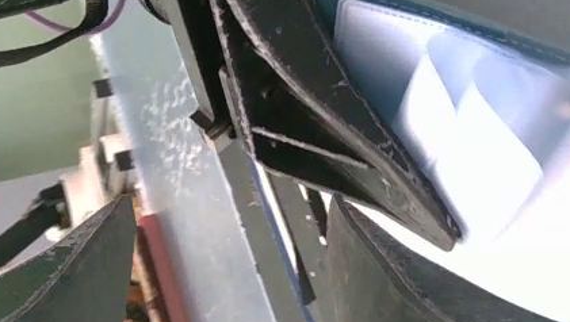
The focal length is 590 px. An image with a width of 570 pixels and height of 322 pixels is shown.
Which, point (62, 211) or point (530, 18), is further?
point (62, 211)

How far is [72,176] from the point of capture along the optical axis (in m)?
1.104

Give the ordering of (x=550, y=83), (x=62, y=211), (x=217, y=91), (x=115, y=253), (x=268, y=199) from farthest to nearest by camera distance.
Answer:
(x=62, y=211) → (x=268, y=199) → (x=217, y=91) → (x=550, y=83) → (x=115, y=253)

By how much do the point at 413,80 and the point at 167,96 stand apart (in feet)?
1.410

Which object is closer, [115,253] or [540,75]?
[115,253]

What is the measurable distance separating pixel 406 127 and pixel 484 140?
23 millimetres

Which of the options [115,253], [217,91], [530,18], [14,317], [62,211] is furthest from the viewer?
[62,211]

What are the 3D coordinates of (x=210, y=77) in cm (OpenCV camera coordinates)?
(-2.6, -2.9, 20.1)

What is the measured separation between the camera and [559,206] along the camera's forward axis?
0.171m

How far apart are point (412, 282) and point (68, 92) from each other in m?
1.840

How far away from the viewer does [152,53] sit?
589 millimetres

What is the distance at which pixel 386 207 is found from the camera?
0.672 ft

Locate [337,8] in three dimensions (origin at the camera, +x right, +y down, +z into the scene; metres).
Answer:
(0.015, -0.046, 0.177)

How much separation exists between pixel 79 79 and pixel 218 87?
66.41 inches

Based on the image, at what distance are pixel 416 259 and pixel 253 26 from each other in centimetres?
8.1

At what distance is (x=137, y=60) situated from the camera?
659mm

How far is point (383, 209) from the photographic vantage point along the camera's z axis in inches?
8.09

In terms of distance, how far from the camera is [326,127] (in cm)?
19.5

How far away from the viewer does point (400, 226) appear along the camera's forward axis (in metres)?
0.212

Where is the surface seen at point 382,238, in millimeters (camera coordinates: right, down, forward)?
(19, 15, 116)

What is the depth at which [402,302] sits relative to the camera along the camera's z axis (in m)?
0.087

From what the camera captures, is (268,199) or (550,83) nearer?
(550,83)

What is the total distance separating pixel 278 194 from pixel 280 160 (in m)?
0.172
